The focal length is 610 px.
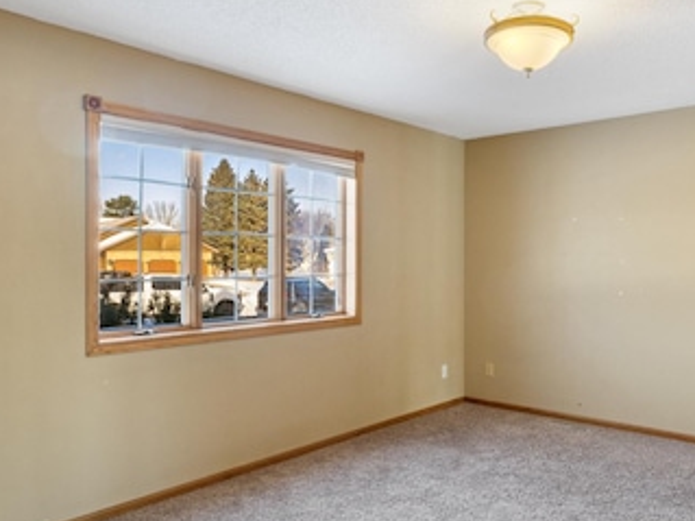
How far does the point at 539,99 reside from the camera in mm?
4074

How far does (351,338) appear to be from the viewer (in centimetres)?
457

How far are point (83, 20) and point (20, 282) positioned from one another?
1.25 metres

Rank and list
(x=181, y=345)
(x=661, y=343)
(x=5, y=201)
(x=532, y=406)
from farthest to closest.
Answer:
(x=532, y=406)
(x=661, y=343)
(x=181, y=345)
(x=5, y=201)

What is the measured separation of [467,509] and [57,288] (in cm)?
231

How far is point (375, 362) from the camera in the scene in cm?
475

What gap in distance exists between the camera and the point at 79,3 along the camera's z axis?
9.54ft

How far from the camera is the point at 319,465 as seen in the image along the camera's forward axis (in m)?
3.96

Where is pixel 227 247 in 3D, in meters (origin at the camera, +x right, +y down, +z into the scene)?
(-0.71, -0.08, 3.96)

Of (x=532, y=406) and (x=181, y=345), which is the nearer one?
(x=181, y=345)

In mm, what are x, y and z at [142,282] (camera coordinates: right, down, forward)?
(-1095, 122, 3619)

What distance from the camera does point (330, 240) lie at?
4610 mm

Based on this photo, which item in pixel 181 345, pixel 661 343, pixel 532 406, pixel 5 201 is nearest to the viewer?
pixel 5 201

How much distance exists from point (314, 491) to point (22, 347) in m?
1.63

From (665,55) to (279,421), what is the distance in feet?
10.5

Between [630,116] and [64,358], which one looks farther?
[630,116]

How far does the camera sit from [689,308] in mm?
4119

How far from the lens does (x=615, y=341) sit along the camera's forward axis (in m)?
4.52

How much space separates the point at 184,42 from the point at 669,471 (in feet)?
12.1

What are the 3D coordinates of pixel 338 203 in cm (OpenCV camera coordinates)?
(-3, -42, 467)

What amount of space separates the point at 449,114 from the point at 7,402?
328 centimetres

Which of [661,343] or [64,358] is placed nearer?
[64,358]

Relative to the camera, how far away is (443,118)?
4.75m
